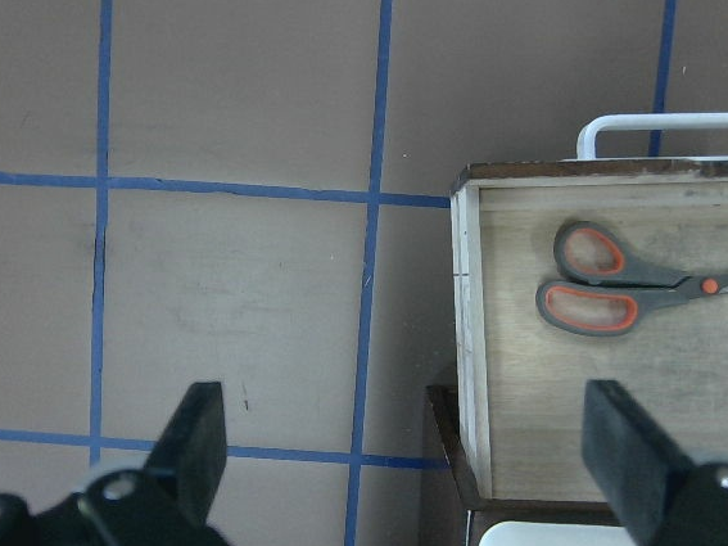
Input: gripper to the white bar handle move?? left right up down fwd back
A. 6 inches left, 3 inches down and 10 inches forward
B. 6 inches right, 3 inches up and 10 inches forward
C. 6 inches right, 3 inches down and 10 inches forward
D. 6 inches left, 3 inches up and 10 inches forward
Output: B
